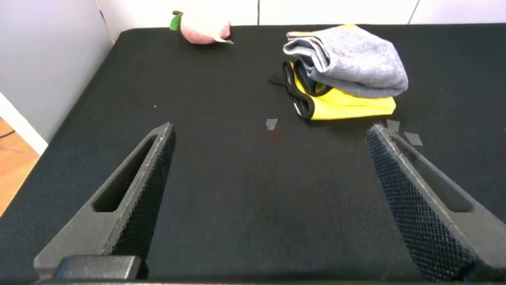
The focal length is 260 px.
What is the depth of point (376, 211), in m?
0.324
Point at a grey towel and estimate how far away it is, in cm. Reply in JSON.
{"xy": [350, 59], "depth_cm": 39.7}
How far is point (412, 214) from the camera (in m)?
0.086
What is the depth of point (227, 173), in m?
0.365
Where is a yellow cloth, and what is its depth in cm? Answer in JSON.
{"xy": [337, 105], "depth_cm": 42.3}
